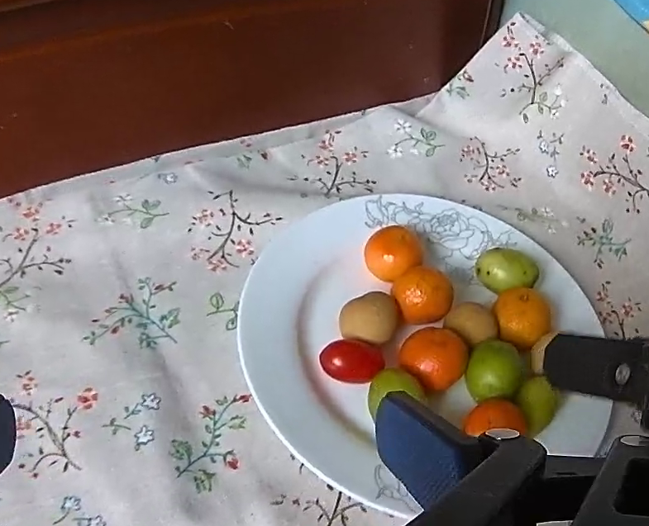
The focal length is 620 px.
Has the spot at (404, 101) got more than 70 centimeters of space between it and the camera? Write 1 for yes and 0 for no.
0

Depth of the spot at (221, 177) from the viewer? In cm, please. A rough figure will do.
About 37 centimeters from the camera.

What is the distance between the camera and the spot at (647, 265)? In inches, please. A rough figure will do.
Maybe 15 inches.

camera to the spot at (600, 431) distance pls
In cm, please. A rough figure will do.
Close to 28 centimeters.

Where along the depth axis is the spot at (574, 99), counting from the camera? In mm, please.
About 399 millimeters from the camera.

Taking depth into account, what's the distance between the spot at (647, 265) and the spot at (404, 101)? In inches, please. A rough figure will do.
8 inches

